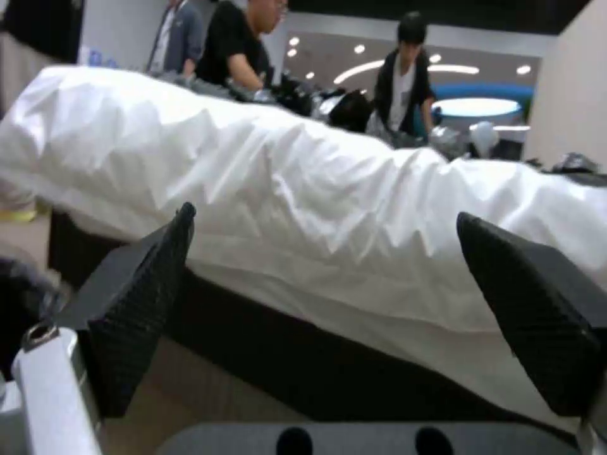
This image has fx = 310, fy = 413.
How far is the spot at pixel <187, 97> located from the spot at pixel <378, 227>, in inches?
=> roughly 14.8 inches
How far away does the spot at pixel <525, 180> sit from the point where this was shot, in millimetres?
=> roughly 377 millimetres
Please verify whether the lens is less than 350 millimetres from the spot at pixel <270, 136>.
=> no
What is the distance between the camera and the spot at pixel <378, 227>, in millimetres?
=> roughly 387 millimetres
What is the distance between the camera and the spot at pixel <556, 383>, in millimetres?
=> roughly 77 millimetres
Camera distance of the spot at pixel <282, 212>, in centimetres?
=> roughly 43.6 centimetres
